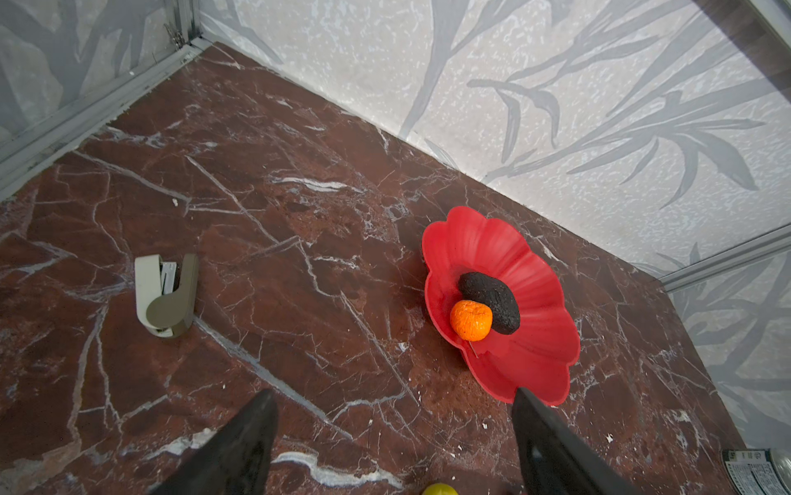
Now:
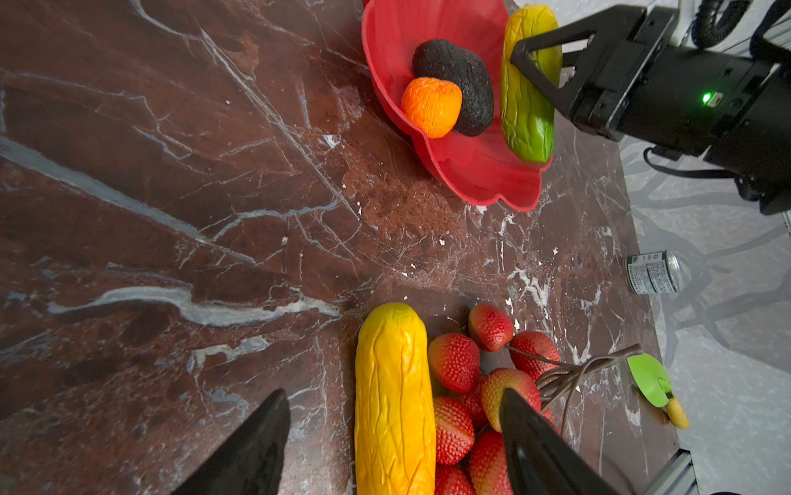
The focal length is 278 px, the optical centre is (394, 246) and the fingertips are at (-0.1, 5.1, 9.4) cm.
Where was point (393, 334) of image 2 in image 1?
out of view
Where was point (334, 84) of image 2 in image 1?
[407, 307]
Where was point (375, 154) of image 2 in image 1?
[431, 352]
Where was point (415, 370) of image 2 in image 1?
out of view
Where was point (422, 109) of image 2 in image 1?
[463, 325]
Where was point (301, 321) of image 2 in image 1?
[376, 489]
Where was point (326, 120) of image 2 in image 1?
[400, 332]
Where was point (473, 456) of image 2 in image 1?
out of view
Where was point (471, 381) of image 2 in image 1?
out of view
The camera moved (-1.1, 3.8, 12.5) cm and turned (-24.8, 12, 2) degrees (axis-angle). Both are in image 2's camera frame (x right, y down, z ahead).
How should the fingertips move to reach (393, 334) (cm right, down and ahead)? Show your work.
Same point in image 1: out of view, so can't triangulate
Depth by eye ≈ 16.1 cm
Right of the camera ≈ 0.0 cm
Down from the camera ≈ 4.8 cm
From the fingertips = (right, down, depth) - fingertips = (0.0, 4.8, 16.1) - (-0.1, 5.1, 9.4) = (0.1, -0.3, 6.7) cm
Is that point where the fingertips would close? no
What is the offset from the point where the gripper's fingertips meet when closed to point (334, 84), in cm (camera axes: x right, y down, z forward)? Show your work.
Same point in image 1: (407, 307)
Lens distortion: small, but non-square pixels can throw off triangulation
Depth by eye ≈ 21.6 cm
Right of the camera ≈ -4.6 cm
Down from the camera ≈ -11.7 cm
From the fingertips = (right, down, depth) - fingertips = (-4.6, -11.7, 21.6) - (-0.1, 5.1, 9.4) = (-4.5, -16.8, 12.2) cm
Is that point where the fingertips would close? no
